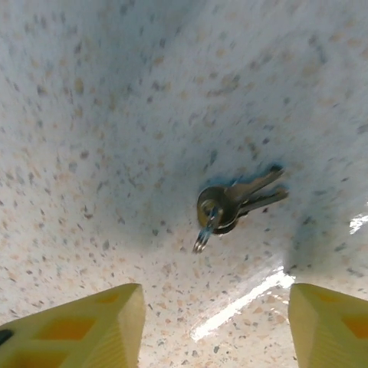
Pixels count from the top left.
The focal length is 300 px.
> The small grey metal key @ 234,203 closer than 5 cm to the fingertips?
Yes
